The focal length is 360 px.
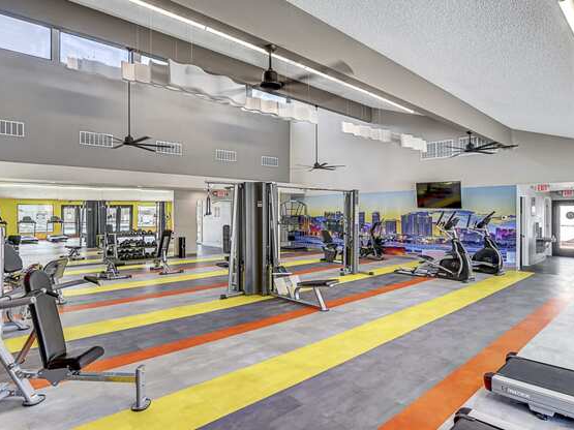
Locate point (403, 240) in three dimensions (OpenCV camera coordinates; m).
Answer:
(3.97, 0.86, 12.17)

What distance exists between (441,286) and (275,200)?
391cm

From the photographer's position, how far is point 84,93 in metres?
9.53

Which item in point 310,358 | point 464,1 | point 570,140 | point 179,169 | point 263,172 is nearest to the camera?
point 464,1

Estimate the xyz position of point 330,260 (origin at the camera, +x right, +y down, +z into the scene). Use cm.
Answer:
(134, 142, 1105)

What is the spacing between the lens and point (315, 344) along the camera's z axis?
4151mm

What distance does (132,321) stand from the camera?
510 cm

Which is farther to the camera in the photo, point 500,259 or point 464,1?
point 500,259

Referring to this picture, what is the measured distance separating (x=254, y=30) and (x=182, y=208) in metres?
9.79

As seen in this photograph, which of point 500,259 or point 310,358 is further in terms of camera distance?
point 500,259

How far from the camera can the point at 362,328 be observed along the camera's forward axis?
4726 mm

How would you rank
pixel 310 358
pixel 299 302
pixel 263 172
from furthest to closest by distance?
pixel 263 172, pixel 299 302, pixel 310 358

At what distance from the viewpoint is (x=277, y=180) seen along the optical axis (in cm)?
1383

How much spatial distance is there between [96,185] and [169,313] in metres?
5.97

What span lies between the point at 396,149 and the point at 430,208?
234cm

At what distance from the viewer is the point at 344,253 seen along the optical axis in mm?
8855

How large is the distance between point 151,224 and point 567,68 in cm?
1526

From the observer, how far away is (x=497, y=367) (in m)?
3.54

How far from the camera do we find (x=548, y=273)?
8.92 m

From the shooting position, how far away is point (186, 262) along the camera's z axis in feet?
36.9

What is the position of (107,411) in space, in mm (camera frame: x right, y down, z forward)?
(-1410, 1543, 2788)

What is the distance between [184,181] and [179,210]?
61.8 inches
